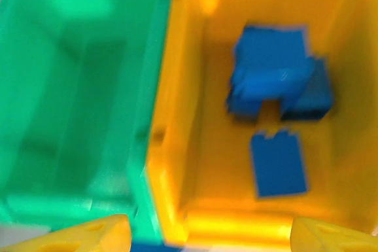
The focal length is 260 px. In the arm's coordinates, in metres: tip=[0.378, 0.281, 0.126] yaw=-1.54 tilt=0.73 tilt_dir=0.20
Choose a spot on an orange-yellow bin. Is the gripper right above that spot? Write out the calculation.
Orange-yellow bin: pixel (249, 223)
Going straight down, the gripper lands at: (224, 222)
Error right in the image ≈ 0.013 m
Error up in the image ≈ 0.000 m
Image right, in the arm's axes = (cos(yaw), sin(yaw)) = (cos(-1.54), sin(-1.54)) = (0.031, -1.000)
Image up, in the arm's axes = (-sin(yaw), cos(yaw)) = (1.000, 0.031)
Move = error right * image right + error up * image up = 0.013 * (0.031, -1.000) + 0.000 * (1.000, 0.031) = (0.000, -0.013) m
New position = tip + move = (0.378, 0.281) + (0.000, -0.013) = (0.378, 0.268) m
Length of the move = sqrt(0.000^2 + (-0.013)^2) = 0.013 m
Lined up (within 0.02 m)? 0.013 < 0.02, so yes
